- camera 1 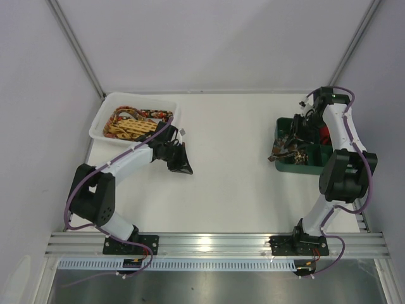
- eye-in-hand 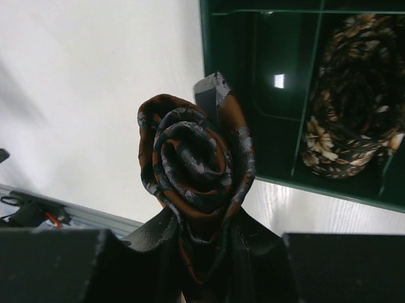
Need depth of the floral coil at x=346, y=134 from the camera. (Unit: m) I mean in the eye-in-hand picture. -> 0.155m from the camera.
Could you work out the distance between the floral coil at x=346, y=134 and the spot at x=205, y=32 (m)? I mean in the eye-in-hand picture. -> Looks like 0.106m.
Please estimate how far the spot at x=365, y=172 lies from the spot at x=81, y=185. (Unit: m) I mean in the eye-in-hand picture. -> Roughly 0.525m.
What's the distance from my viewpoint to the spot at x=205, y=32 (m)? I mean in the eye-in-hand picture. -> The camera is 0.166m from the spot at x=205, y=32.
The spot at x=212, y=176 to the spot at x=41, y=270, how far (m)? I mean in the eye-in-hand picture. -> I'd say 0.082m.
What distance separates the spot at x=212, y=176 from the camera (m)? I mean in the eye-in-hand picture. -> Its depth is about 0.109m.
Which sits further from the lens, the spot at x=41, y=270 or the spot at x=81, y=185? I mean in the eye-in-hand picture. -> the spot at x=81, y=185
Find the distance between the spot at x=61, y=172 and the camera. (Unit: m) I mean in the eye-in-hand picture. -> About 0.556m.
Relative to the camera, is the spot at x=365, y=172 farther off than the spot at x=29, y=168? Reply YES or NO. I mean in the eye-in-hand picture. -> NO
